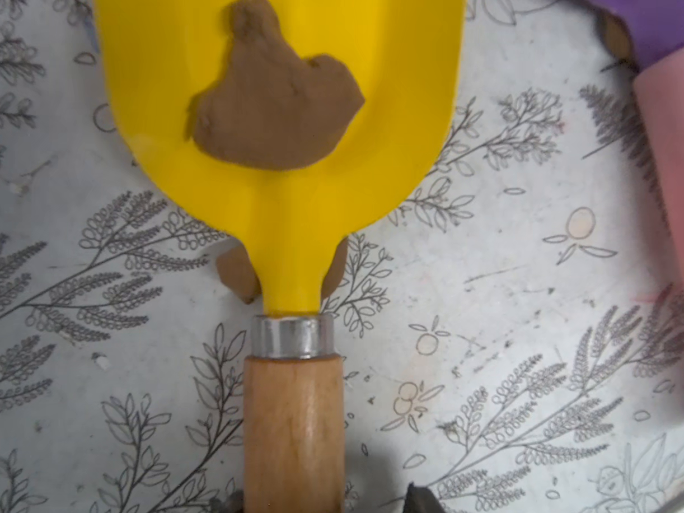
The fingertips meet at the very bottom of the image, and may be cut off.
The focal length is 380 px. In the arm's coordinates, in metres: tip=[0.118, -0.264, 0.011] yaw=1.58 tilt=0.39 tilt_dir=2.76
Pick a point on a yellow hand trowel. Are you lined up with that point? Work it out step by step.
Yellow hand trowel: at (368, 8)
Spot straight below the gripper: (324, 504)
Error right in the picture ≈ 0.009 m
Error up in the picture ≈ 0.109 m
Picture right, in the arm's axes = (cos(yaw), sin(yaw)) = (cos(1.58), sin(1.58)) = (-0.009, 1.000)
Picture up, in the arm's axes = (-sin(yaw), cos(yaw)) = (-1.000, -0.009)
Move = error right × picture right + error up × picture up = 0.009 × (-0.009, 1.000) + 0.109 × (-1.000, -0.009) = (-0.109, 0.008) m
Target = tip + move = (0.118, -0.264) + (-0.109, 0.008) = (0.009, -0.256) m
Length of the move = √((-0.109)² + 0.008²) = 0.109 m
Lined up (within 0.02 m)? 0.109 ≥ 0.02, so no
